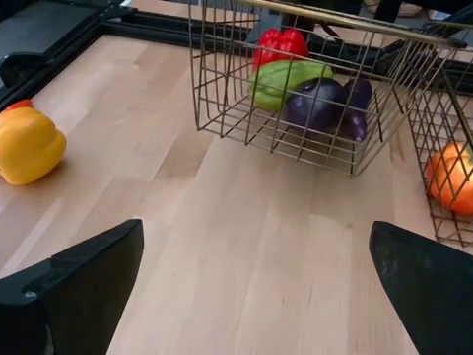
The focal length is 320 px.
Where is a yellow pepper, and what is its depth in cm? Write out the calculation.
Location: (21, 139)
Edge pixels: (6, 180), (33, 108)
Span in pixels = sqrt((33 - 6)^2 + (180 - 108)^2) = 77 px
Physical span: about 8.4 cm
Distance = focal length * physical span / span in pixels = 320 * 8.4 / 77 = 34.9 cm
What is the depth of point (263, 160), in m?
0.401
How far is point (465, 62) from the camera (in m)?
0.544
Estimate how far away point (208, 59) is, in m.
0.552
